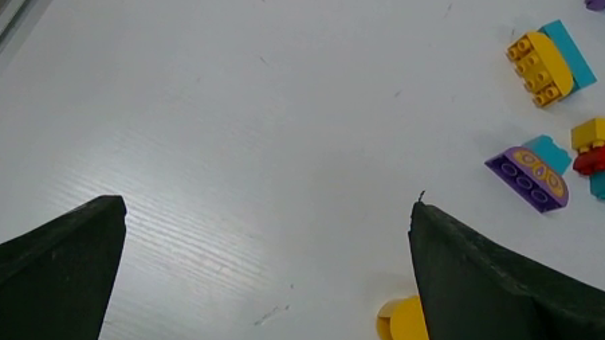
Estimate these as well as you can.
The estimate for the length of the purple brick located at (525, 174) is 63mm.
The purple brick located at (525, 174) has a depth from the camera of 413mm.
